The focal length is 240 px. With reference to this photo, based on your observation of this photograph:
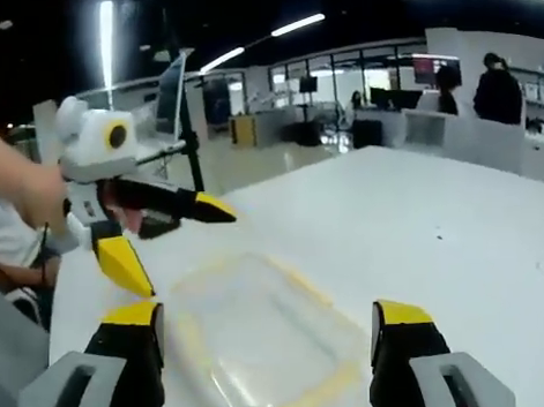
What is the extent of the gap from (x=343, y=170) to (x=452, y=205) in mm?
375

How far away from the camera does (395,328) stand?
0.081 m

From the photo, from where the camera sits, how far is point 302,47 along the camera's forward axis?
4.859 m

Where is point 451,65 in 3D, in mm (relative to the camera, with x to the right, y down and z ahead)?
(2163, -1603, 1975)

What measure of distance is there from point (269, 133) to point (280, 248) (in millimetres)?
4803

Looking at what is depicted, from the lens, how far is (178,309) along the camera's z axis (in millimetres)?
283

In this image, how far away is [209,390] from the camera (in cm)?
17.8

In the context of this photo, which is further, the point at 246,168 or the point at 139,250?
the point at 246,168

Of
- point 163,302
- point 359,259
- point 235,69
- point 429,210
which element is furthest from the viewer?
point 235,69

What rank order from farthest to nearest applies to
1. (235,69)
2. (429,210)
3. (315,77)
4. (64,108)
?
(235,69)
(315,77)
(429,210)
(64,108)

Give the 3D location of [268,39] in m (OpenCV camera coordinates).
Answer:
(-0.057, -3.850, 4.827)

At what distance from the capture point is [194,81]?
193.79 inches

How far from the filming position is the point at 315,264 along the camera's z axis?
350 millimetres

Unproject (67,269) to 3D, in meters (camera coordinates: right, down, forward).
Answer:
(-0.412, 0.142, 0.355)

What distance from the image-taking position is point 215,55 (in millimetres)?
4805

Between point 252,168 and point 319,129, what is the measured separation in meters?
2.005

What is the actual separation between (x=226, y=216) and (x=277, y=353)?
0.159 meters

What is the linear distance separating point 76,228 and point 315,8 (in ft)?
15.846

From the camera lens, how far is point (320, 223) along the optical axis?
464 millimetres

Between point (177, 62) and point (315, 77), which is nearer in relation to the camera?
point (177, 62)

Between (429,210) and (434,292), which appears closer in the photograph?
(434,292)

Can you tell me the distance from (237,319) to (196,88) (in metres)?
5.743

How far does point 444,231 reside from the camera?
0.366 m
